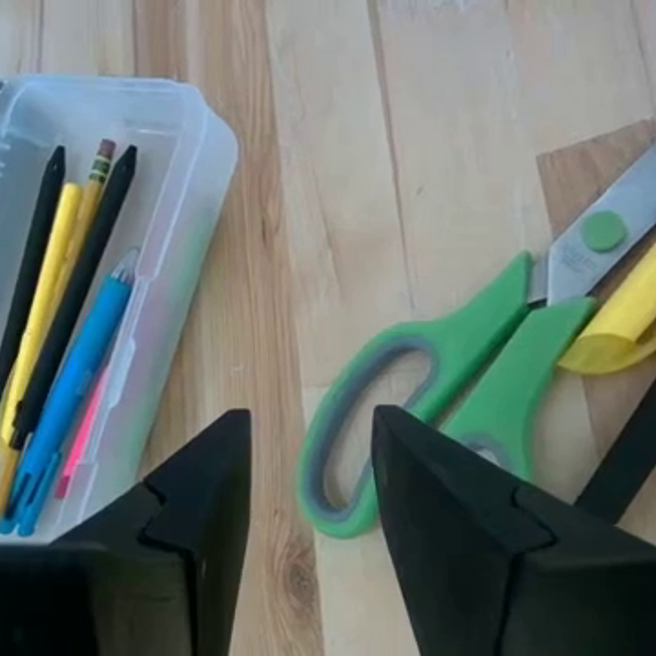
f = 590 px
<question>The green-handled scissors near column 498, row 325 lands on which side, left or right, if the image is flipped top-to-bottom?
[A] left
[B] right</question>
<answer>[B] right</answer>
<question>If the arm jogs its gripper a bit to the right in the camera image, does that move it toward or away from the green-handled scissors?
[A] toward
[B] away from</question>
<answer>[A] toward</answer>
